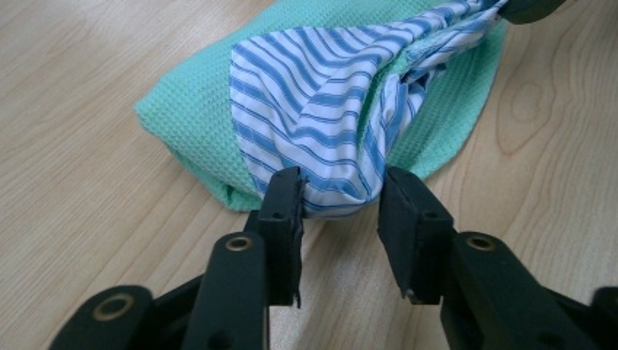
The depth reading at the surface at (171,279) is 130 mm.
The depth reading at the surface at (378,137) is 95 mm.
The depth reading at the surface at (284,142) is 102 mm.
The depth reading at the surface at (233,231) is 134 mm.
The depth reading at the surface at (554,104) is 143 mm.
